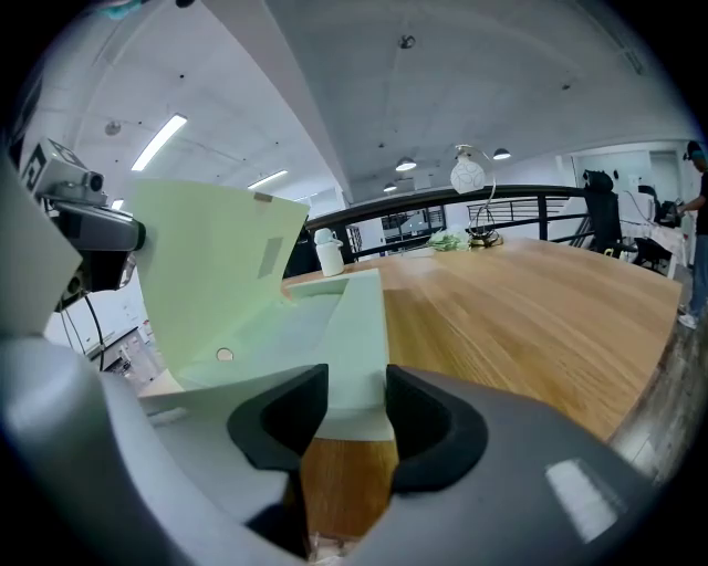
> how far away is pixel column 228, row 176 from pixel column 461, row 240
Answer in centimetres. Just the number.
619
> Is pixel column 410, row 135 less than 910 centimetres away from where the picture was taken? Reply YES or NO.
YES
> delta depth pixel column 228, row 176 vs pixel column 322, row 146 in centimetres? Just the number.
194
